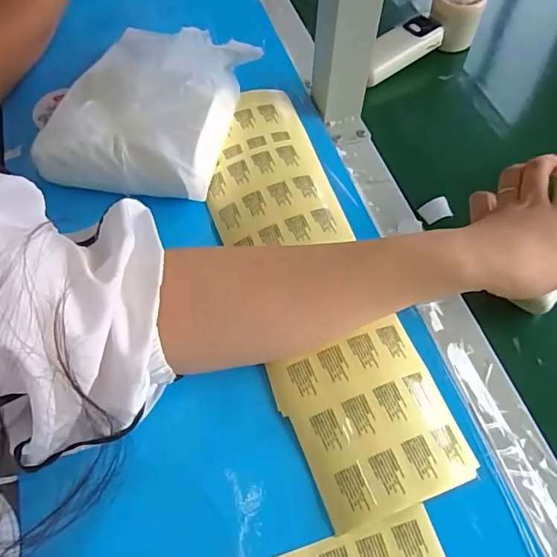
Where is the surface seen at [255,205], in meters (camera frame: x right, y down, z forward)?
(-0.019, -0.059, 0.396)

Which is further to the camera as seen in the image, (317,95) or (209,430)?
(317,95)

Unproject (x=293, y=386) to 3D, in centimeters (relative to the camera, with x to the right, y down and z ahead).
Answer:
(1.0, 7.2, 32.5)

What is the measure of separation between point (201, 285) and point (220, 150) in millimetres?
172

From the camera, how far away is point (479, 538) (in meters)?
0.291

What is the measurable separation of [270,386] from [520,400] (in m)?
0.178

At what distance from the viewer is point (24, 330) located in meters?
0.221

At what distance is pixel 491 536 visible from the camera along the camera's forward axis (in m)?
0.291

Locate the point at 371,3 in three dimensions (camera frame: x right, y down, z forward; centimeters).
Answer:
(7.6, -22.5, 39.6)

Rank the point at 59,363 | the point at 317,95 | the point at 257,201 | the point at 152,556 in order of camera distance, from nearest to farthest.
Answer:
the point at 59,363 → the point at 152,556 → the point at 257,201 → the point at 317,95

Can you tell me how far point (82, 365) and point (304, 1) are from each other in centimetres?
62.4

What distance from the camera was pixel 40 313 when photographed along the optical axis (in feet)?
0.737

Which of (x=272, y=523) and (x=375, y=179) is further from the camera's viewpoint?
(x=375, y=179)

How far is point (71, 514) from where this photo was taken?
286 mm

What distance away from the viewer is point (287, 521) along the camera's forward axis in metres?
0.295

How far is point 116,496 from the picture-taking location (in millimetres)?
299

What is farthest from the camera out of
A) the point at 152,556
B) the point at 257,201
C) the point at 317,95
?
the point at 317,95

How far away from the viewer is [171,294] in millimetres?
305

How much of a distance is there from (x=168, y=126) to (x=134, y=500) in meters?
0.278

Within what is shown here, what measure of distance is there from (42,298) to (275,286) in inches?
5.32

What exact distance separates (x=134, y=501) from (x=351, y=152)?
348 millimetres

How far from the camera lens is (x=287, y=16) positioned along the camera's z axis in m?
0.576

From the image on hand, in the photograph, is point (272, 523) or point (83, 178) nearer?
point (272, 523)
